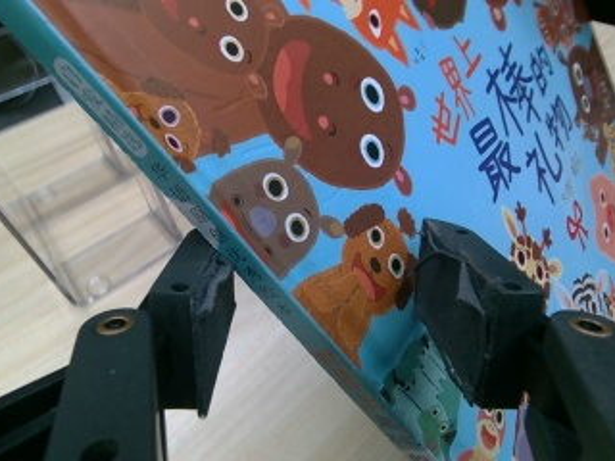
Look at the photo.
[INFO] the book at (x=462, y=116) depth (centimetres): 14
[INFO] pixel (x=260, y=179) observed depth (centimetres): 8
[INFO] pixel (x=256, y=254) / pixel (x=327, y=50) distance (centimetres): 5
